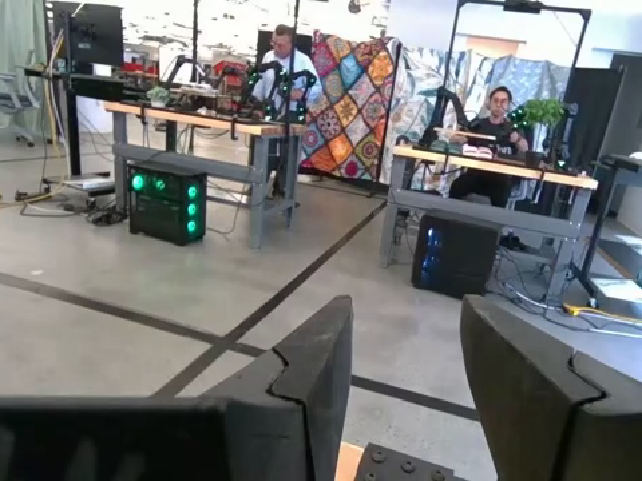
- distance from camera to the point at (23, 202)? (Unit: metres) Number only.
= 2.75
- distance from camera to the point at (472, 91)? (Unit: metres) Number only.
= 3.13
- distance from camera to the point at (12, 44)? (Unit: metres) Number only.
= 4.19
